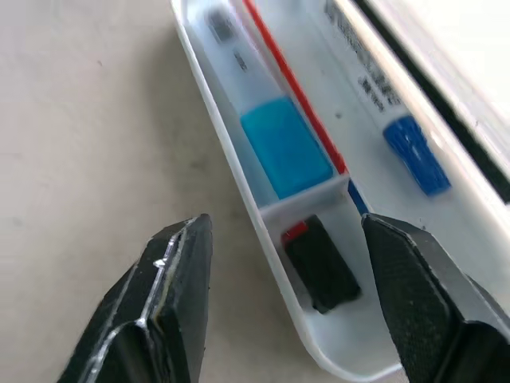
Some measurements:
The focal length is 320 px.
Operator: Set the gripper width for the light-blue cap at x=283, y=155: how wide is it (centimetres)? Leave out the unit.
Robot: 2.4
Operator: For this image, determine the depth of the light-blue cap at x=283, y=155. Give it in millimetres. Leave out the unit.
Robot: 127
